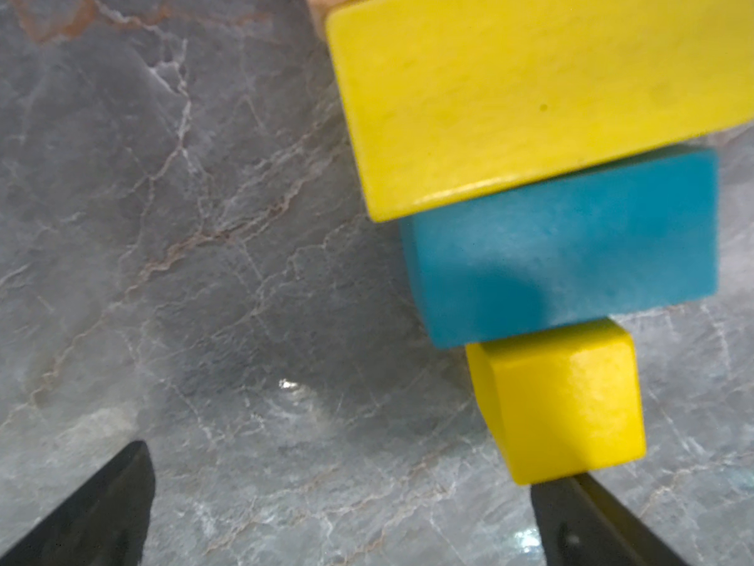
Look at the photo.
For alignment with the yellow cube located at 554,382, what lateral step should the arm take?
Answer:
1.5 inches to the right, more or less.
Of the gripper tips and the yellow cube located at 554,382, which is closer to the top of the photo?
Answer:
The yellow cube located at 554,382 is closer to the top edge than the gripper tips.
